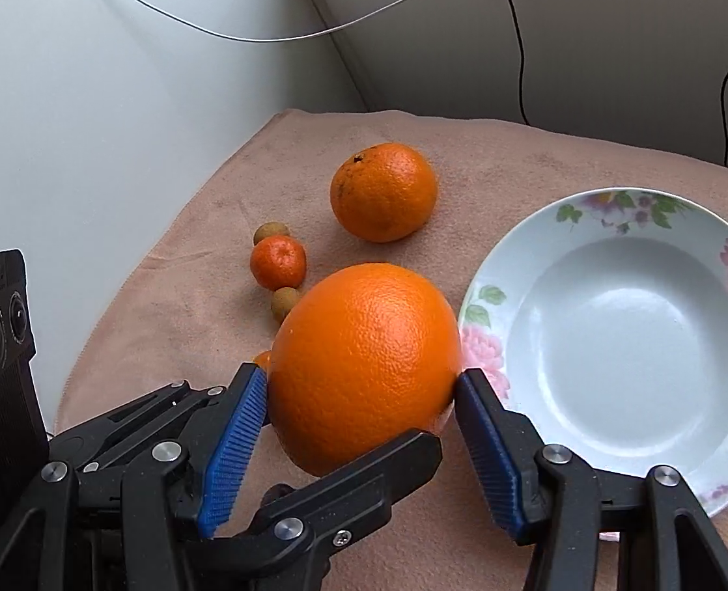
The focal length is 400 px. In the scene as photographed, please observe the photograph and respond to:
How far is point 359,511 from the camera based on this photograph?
82mm

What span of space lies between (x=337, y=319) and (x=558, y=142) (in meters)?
0.25

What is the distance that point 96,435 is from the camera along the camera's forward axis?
118mm

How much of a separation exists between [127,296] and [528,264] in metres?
0.37

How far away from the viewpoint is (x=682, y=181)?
204 millimetres

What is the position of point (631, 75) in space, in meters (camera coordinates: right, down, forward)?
(0.268, -0.211, 0.286)

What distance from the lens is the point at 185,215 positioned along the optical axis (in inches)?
15.81

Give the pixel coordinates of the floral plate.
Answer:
(700, 467)

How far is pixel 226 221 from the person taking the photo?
375mm

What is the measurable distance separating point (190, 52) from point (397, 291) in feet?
1.28

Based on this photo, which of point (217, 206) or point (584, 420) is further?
point (217, 206)

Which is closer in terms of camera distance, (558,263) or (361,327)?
(361,327)

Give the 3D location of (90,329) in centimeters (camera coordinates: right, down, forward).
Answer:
(-28.8, 4.0, 35.1)

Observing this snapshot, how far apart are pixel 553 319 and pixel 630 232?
68mm

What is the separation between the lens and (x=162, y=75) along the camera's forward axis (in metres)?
0.33

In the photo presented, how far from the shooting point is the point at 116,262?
36.0 centimetres

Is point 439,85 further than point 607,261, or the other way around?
point 439,85

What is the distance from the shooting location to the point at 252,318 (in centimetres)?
29.1
